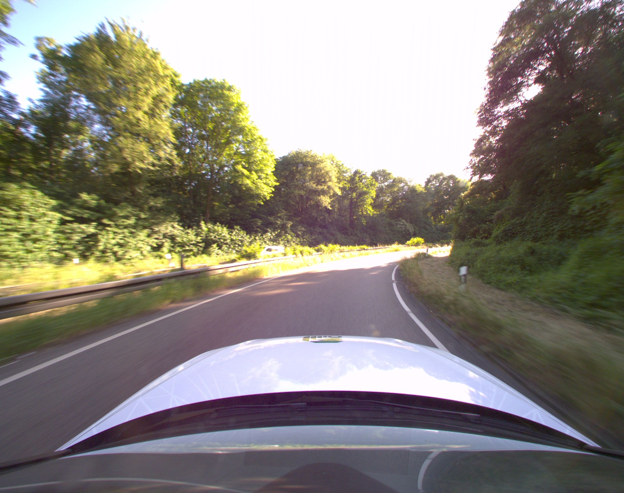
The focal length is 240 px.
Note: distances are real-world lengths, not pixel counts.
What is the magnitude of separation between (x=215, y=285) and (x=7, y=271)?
11.3 m

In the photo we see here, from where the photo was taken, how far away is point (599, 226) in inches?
329

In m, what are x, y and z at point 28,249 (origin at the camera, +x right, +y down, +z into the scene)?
(-15.50, 0.18, 13.72)

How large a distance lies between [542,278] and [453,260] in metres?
9.46

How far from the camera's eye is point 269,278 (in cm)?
1065

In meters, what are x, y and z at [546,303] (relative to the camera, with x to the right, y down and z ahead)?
(6.15, 1.46, 6.16)

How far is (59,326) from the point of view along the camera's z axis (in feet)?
12.3

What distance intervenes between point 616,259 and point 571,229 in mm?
6919

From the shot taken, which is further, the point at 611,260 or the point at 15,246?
the point at 15,246

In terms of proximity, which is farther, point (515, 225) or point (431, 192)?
point (431, 192)

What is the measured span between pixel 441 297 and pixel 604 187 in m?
4.36

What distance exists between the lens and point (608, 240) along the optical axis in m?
6.39

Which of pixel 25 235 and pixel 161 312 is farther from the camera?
pixel 25 235

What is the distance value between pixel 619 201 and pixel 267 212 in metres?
33.7

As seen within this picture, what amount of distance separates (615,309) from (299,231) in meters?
34.7

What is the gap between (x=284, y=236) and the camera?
3355cm

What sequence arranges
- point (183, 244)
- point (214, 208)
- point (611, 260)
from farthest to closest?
point (214, 208)
point (183, 244)
point (611, 260)

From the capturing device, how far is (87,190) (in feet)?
62.1

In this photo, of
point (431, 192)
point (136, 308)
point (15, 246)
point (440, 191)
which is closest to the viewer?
point (136, 308)

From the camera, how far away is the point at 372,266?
1602cm

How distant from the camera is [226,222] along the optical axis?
2974 centimetres

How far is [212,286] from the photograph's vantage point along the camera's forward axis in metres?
7.71

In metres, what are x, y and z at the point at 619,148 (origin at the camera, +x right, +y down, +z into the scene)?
(6.47, -2.03, 4.86)
